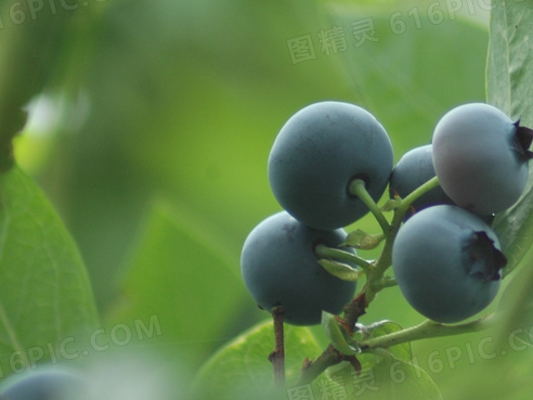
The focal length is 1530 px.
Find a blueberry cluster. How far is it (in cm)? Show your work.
Pixel: (419, 228)
Edge pixels: (245, 244), (527, 177)
Apparent span = √((527 - 245)² + (244 - 177)²) = 290 px
Actual span ≈ 3.3 cm
Depth = focal length · actual span / apparent span = 1530 · 3.3 / 290 = 17.4 cm
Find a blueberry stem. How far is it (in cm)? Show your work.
Pixel: (426, 332)
Edge pixels: (362, 344), (494, 320)
Apparent span = √((494 - 362)² + (344 - 320)²) = 134 px
Actual span ≈ 1.5 cm
Depth = focal length · actual span / apparent span = 1530 · 1.5 / 134 = 17.1 cm
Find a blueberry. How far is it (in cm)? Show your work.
Pixel: (328, 163)
Edge pixels: (290, 213), (368, 112)
Apparent span = √((368 - 290)² + (213 - 112)²) = 128 px
Actual span ≈ 1.5 cm
Depth = focal length · actual span / apparent span = 1530 · 1.5 / 128 = 17.9 cm
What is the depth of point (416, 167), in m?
0.177
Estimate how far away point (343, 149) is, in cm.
17.3
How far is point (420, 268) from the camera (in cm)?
16.1
